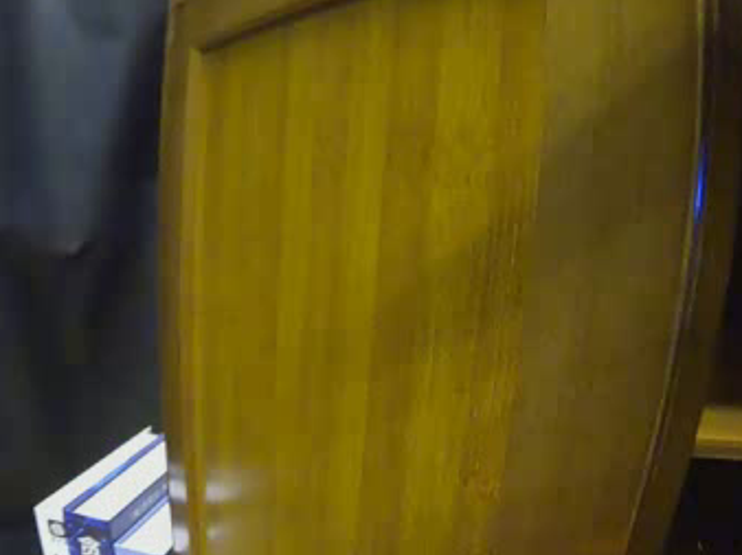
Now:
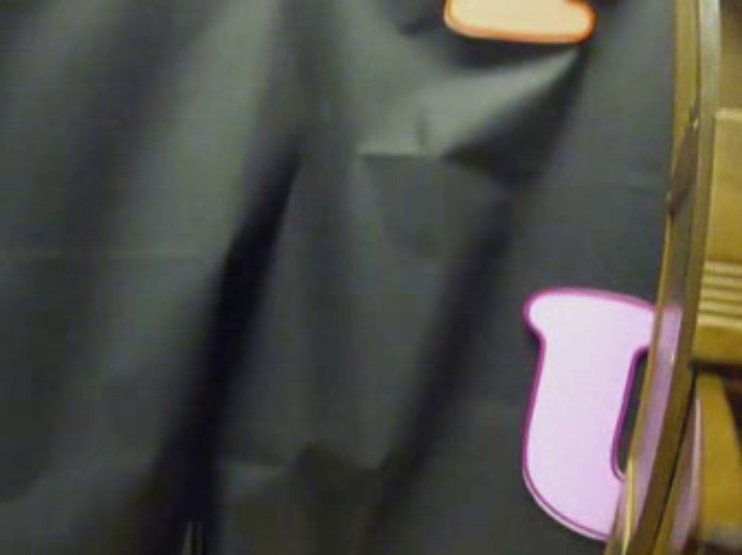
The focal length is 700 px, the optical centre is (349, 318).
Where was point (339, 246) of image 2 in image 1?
[20, 48]
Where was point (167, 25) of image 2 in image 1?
out of view
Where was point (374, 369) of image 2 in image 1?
[59, 160]
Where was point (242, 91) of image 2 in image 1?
out of view
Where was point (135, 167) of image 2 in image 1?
out of view
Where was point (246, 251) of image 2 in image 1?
out of view
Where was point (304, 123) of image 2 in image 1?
out of view
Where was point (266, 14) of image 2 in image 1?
out of view
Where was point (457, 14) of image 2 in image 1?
out of view
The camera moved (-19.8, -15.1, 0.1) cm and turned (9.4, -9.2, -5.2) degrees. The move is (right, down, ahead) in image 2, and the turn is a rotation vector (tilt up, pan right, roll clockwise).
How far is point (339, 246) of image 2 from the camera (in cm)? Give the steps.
Match in image 1: (20, 48)
Lens distortion: too large to triangulate
Depth ≈ 71.2 cm
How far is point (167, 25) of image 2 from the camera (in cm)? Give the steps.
Match in image 1: out of view, so can't triangulate
Depth ≈ 56.6 cm
